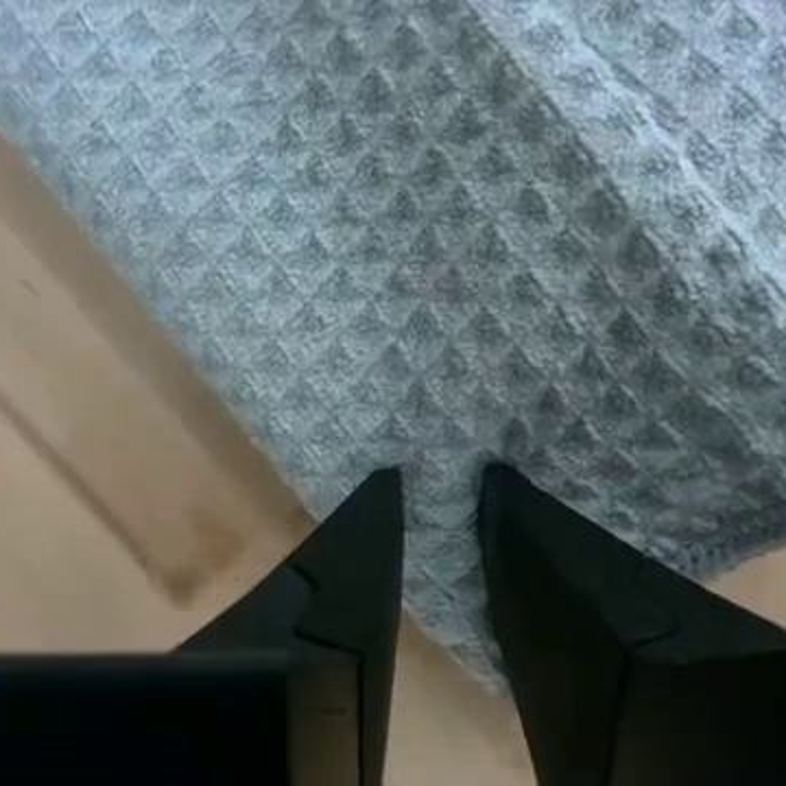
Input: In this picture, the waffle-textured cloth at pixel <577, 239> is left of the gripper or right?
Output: It's right for the waffle-textured cloth at pixel <577, 239>.
